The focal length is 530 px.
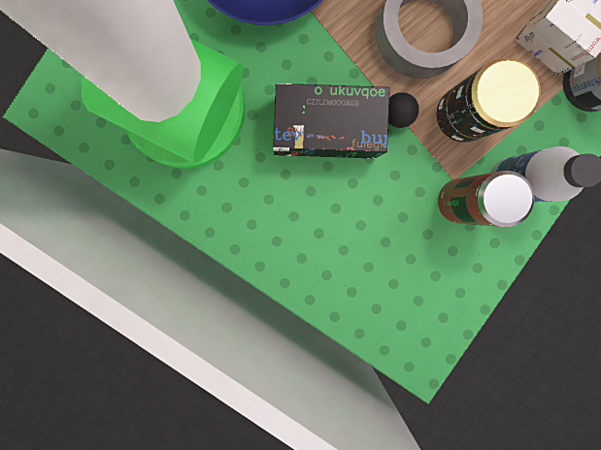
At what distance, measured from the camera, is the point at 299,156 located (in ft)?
2.053

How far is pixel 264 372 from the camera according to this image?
1.658 feet

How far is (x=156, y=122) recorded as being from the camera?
1.541 ft

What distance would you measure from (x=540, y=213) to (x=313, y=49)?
33.2 centimetres

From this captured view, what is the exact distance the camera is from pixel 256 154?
624mm

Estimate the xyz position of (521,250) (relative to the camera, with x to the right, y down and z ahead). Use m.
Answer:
(0.263, 0.031, 0.640)

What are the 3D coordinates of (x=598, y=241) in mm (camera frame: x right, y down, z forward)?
(698, 40, 1269)

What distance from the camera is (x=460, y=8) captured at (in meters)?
0.593

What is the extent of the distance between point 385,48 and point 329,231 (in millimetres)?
218

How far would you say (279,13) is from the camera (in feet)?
1.972

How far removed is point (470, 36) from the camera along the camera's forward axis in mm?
580

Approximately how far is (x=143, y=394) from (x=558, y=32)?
3.639ft

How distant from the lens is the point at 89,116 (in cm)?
61.4

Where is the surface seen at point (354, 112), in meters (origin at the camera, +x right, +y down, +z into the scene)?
(0.056, -0.118, 0.554)

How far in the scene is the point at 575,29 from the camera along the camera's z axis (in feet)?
1.830
